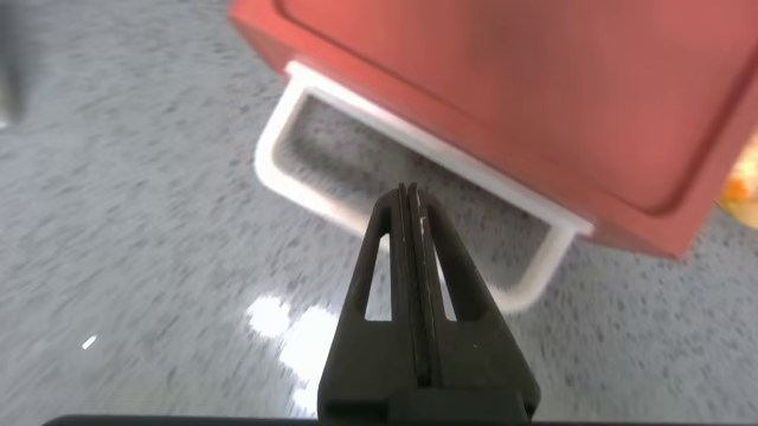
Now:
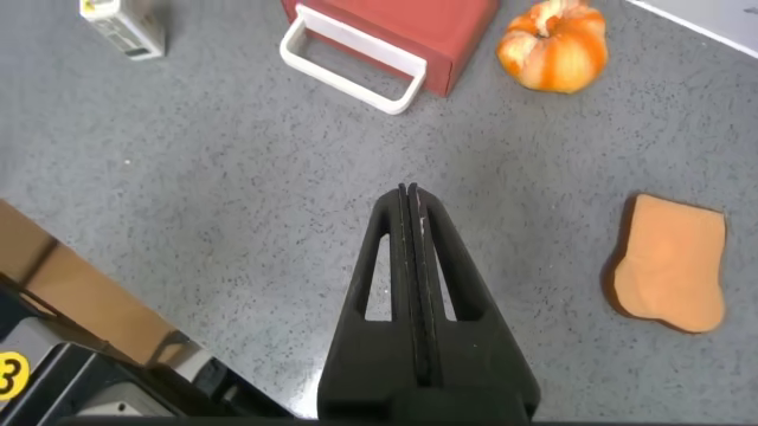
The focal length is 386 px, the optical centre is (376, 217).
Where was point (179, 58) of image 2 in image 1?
[48, 130]
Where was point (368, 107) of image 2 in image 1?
hidden
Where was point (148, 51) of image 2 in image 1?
out of view
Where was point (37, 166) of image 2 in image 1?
out of view
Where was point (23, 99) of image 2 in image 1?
out of view
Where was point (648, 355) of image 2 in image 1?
out of view
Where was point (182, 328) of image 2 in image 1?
out of view
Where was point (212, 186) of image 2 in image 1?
[151, 396]
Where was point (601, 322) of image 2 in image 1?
out of view
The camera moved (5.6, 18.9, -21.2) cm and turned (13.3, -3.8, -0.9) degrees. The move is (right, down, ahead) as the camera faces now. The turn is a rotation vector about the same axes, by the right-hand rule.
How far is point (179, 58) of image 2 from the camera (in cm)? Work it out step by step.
Same point in image 1: (48, 130)
Lens distortion: small
Without the rotation = (48, 130) rotated by (-13.3, 3.8, 0.9) degrees = (98, 219)
Parallax in y = 219 - 58 = 161 px
Pixels from centre = 219 - 217 = 2 px
Depth = (focal length * move down - pixels from centre * move ahead) / parallax = (386 * 18.9 - 2 * (-21.2)) / 161 = (7295.4 - (-42.4)) / 161 = 7337.8 / 161 = 45.6 cm
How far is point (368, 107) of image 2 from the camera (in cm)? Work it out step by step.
Same point in image 1: hidden, so can't triangulate
Depth ≈ 42.2 cm
